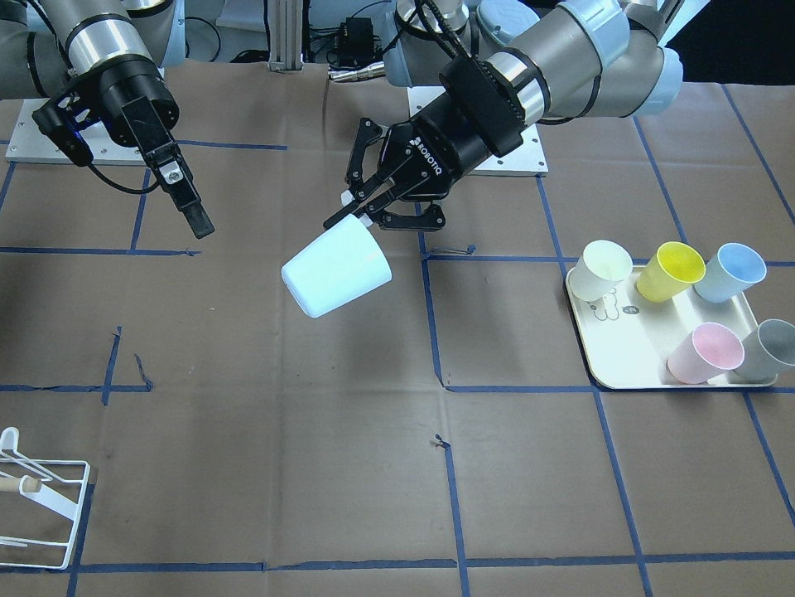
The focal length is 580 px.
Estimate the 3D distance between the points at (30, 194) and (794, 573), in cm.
128.5
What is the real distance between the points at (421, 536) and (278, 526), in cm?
18.9
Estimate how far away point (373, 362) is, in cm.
88.3
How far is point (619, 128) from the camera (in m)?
1.16
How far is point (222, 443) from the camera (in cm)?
80.6
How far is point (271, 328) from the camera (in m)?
0.90
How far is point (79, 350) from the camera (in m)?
0.87
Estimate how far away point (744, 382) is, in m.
0.88
